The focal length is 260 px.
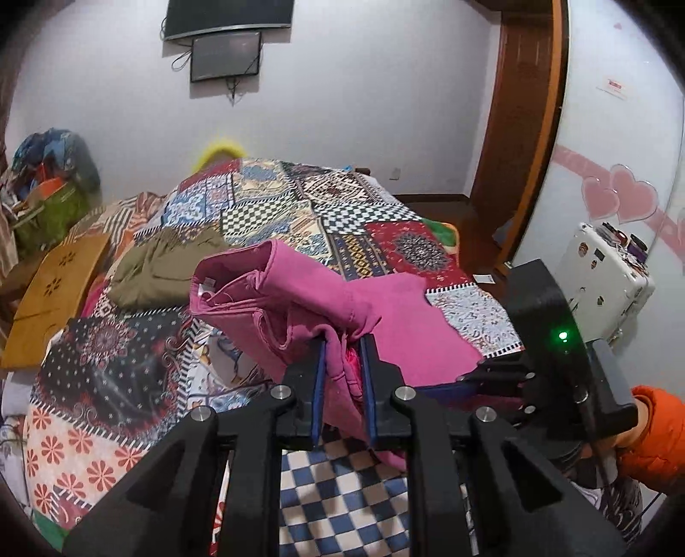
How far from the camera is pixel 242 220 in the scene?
2.048 ft

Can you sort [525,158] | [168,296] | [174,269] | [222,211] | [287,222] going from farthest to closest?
1. [525,158]
2. [222,211]
3. [287,222]
4. [174,269]
5. [168,296]

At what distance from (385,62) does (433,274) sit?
5.441 ft

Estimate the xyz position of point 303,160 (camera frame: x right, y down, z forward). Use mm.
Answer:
(-265, -759, 1611)

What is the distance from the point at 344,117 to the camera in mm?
1504

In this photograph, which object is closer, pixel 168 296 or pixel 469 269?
pixel 168 296

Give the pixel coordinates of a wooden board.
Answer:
(55, 295)

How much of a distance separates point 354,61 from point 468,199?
165.2 cm

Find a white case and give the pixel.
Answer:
(607, 278)

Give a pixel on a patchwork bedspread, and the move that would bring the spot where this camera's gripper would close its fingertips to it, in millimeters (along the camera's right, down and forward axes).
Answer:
(274, 205), offset (-184, -220, 531)

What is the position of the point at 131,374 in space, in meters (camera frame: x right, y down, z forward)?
(-0.256, 0.119, 0.223)

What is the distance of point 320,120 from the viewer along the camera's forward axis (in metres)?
1.47

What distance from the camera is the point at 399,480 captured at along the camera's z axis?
141mm

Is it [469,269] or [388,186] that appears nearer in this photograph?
[469,269]

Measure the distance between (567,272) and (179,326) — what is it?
115.0 cm

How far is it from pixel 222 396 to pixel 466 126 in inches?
96.53

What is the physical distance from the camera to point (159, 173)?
48.77 inches

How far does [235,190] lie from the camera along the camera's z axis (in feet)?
2.21

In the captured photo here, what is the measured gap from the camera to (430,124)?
1.74 m

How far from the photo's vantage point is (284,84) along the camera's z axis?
1.23m
